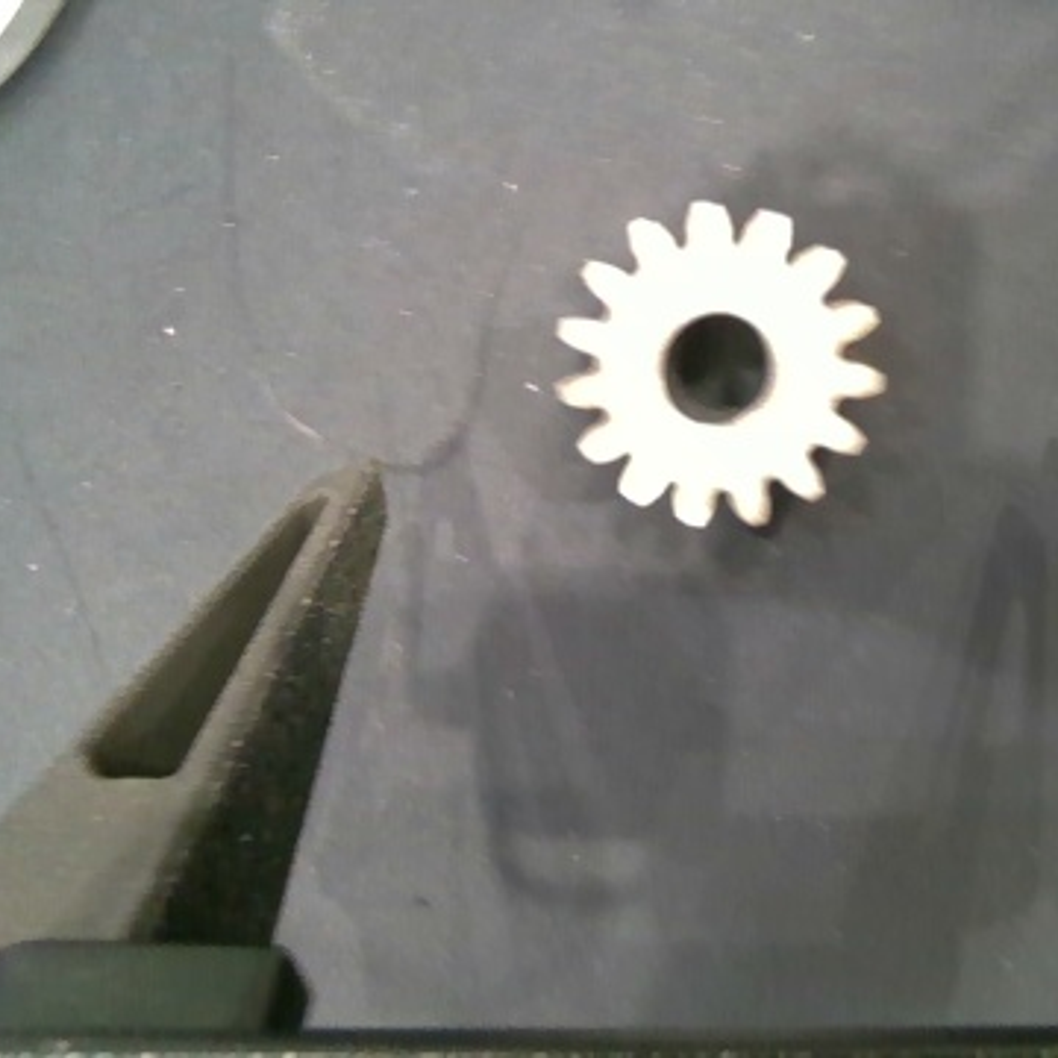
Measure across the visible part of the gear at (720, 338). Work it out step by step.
Actual size ≈ 3.7 cm
Opposite edges: (720, 207), (720, 495)
Apparent size = 495 - 207 = 288 px
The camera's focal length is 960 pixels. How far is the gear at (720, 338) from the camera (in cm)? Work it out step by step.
Depth = focal length · actual size / apparent size = 960 · 3.7 / 288 = 12.3 cm
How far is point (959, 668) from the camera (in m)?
0.157
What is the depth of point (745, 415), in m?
0.128
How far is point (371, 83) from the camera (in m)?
0.148
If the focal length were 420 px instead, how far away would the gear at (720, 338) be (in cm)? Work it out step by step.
Depth = focal length · actual size / apparent size = 420 · 3.7 / 288 = 5.4 cm
